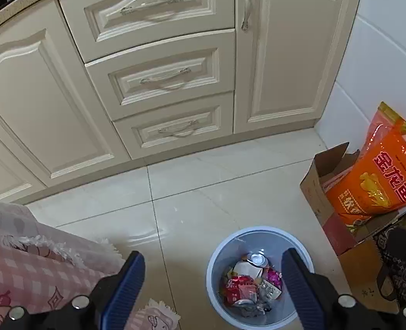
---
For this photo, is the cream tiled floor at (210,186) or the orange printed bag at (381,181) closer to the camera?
It's the orange printed bag.
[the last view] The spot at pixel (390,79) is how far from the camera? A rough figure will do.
That's 52cm.
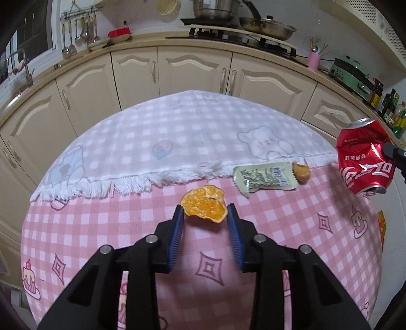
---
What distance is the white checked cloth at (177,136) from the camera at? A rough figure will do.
Estimated at 21cm.
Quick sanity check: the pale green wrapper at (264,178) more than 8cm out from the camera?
Yes
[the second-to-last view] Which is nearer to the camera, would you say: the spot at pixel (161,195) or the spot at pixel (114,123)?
Should be the spot at pixel (114,123).
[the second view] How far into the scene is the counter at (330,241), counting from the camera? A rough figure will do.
Looks like 13cm.
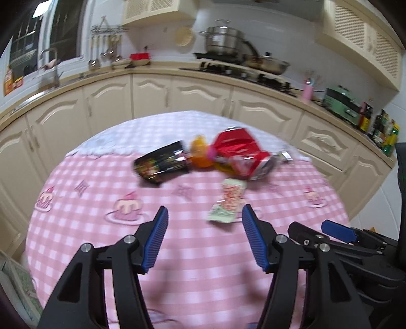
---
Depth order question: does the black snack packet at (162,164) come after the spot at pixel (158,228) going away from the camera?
Yes
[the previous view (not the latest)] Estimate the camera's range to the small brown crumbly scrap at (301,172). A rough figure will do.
Maybe 17cm.
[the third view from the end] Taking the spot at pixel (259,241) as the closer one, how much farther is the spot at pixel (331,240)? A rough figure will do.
Something like 12cm.
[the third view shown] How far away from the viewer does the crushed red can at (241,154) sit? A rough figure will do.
I'd say 22cm.
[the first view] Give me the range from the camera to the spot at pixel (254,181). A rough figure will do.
Somewhere near 92cm.
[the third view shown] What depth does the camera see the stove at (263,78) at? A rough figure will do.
Maybe 91cm.
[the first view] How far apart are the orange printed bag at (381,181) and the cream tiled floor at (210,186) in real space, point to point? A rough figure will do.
Somewhere around 61cm.
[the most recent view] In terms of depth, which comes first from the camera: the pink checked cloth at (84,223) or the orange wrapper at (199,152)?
It's the pink checked cloth.
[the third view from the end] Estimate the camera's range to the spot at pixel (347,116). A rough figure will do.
78cm.
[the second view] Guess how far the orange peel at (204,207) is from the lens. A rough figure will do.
13cm, roughly.
